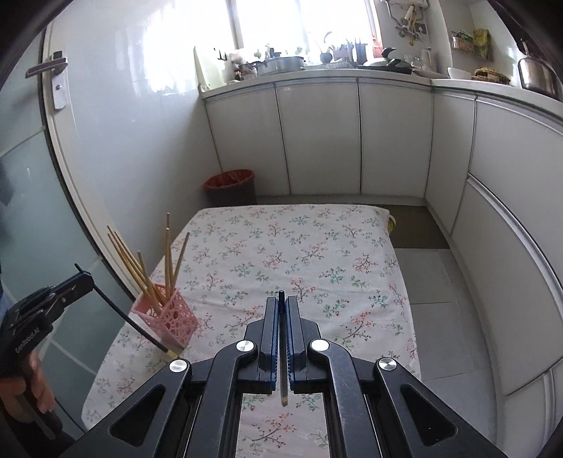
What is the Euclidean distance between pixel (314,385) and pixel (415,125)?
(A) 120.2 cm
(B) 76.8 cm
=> A
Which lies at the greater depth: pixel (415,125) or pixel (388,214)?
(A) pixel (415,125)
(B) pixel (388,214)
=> A
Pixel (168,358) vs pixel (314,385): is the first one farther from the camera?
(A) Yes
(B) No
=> A
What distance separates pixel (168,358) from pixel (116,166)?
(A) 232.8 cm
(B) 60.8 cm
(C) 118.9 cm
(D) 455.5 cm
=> B
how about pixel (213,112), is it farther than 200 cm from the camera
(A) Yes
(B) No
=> B
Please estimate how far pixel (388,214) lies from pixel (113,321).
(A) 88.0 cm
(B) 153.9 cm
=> A
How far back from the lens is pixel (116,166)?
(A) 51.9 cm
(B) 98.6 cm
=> A
